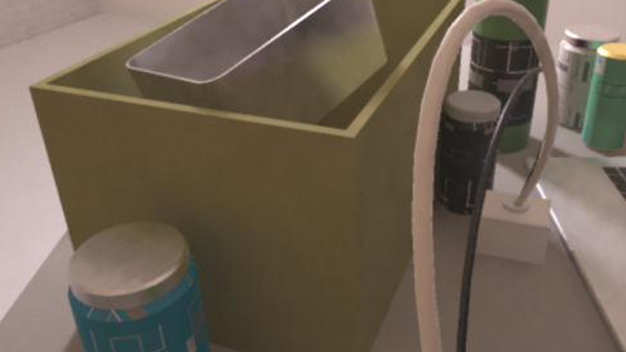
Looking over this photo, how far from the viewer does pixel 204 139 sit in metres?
0.426

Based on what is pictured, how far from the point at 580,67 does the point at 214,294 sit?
0.580m

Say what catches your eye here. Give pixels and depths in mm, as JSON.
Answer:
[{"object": "can", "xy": [611, 96], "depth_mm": 747}]

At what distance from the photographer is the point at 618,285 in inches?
21.87

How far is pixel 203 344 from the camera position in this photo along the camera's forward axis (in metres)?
0.442

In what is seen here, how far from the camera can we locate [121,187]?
483 millimetres

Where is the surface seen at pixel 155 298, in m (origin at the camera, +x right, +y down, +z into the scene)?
(-0.097, 0.075, 0.388)

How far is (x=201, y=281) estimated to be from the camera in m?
0.501

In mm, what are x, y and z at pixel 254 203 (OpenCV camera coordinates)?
(-41, 19, 436)

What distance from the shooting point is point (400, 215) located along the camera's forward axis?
54.3cm

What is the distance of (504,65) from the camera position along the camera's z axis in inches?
28.91

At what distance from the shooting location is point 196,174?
44.5 centimetres
